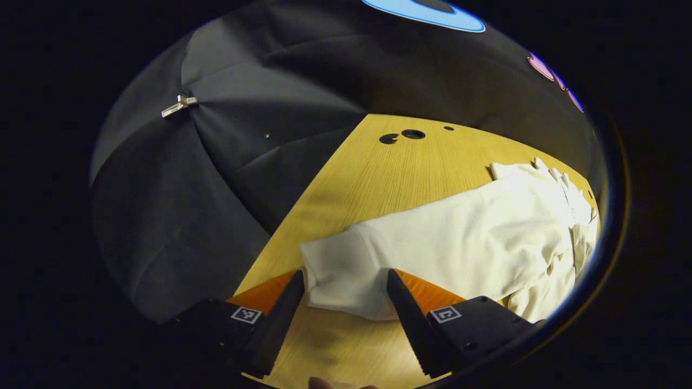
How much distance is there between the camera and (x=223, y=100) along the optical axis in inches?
11.51

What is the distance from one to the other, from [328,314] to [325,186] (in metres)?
0.187

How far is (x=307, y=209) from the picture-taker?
0.219 meters

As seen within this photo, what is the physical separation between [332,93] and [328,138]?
0.512 feet

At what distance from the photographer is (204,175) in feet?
1.107

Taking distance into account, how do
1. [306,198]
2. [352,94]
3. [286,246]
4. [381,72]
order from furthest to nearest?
1. [352,94]
2. [381,72]
3. [306,198]
4. [286,246]

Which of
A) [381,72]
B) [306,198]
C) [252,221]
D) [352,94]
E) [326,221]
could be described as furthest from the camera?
[252,221]

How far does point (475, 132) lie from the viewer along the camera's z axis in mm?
348

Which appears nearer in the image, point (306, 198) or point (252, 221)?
point (306, 198)

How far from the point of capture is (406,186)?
22.8 cm

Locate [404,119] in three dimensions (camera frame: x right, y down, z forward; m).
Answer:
(0.164, -0.249, 0.414)

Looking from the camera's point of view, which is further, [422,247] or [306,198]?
[306,198]

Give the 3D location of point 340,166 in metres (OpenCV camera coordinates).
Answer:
(-0.007, -0.061, 0.280)

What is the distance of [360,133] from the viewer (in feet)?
1.207

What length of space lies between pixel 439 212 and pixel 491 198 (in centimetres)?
9.2

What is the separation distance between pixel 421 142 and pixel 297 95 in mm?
341

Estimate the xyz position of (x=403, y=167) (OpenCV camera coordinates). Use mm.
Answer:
(92, -56, 258)

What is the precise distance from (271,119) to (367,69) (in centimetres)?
29.1

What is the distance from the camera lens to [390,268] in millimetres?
141

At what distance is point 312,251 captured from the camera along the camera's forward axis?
156mm

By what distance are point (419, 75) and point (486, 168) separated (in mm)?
283

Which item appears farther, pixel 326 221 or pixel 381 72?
pixel 381 72

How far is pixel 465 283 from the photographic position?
4.69 inches
